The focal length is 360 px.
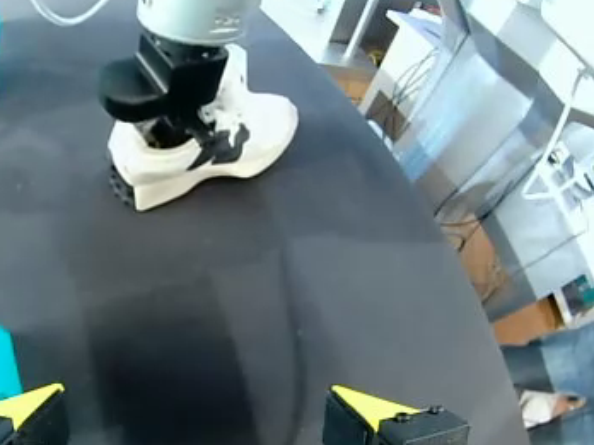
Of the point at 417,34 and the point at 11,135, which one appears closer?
the point at 11,135

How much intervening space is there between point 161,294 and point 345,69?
2116 mm

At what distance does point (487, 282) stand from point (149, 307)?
5.831ft

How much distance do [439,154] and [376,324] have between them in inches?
22.53

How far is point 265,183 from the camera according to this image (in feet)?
1.655

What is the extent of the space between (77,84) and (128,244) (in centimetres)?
33.3

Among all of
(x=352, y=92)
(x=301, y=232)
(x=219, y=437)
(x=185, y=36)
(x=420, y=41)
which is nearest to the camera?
(x=185, y=36)

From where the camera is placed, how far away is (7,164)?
0.379m

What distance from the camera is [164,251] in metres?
0.399

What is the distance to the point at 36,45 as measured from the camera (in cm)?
52.8

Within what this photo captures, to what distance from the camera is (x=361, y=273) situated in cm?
48.1

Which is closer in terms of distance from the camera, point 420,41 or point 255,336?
point 255,336

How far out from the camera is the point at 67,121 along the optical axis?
1.474 ft

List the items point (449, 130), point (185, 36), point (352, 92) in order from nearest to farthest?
point (185, 36) → point (449, 130) → point (352, 92)

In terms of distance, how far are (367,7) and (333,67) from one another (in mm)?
463

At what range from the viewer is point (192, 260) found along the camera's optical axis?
0.406 metres

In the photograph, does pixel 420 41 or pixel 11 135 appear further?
pixel 420 41

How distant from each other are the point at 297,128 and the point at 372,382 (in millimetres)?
402

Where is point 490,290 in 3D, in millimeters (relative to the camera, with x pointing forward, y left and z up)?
(1652, -1022, -310)

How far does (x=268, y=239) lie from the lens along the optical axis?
1.501 feet

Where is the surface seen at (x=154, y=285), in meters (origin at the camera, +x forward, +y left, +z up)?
(0.374, 0.157, -0.070)

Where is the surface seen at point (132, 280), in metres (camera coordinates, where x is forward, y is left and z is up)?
(0.367, 0.181, -0.064)

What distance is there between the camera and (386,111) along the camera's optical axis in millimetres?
1464
